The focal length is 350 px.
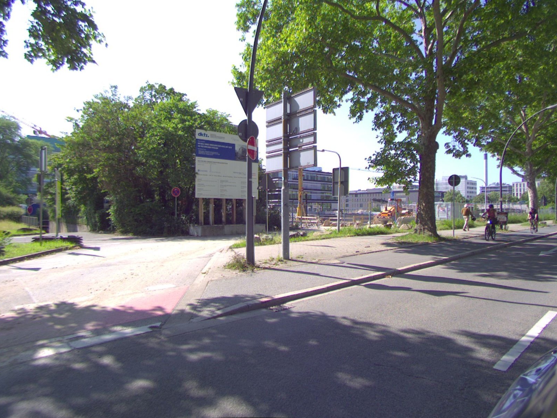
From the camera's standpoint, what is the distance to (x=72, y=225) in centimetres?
3916

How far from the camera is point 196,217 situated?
2304 centimetres

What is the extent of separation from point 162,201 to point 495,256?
77.2ft

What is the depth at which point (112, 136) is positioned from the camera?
21.8m

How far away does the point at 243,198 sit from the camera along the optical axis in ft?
79.5

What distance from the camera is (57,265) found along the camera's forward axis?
8.43 meters

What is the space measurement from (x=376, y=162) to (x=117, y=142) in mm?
18888

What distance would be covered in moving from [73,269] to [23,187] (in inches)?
3371

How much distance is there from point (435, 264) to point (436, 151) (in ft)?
27.2

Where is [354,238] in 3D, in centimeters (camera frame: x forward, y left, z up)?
(1627, -347, -131)

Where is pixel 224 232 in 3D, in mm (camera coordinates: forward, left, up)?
(22197, 3548, -1477)

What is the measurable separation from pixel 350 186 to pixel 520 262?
346 inches

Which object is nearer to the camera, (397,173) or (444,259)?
(444,259)

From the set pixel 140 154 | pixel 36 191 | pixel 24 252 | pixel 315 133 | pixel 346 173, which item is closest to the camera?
pixel 315 133

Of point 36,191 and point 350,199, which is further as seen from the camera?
point 350,199

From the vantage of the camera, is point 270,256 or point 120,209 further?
point 120,209

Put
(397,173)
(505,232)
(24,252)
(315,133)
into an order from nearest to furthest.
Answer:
1. (315,133)
2. (24,252)
3. (397,173)
4. (505,232)

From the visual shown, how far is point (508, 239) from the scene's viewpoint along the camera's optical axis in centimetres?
1793

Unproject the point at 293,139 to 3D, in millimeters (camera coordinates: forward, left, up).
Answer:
(9922, -412, 1911)

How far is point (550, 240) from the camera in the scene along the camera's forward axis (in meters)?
18.8

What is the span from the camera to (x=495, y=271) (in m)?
9.22

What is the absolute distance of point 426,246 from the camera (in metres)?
13.9

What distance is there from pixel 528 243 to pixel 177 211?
2134cm
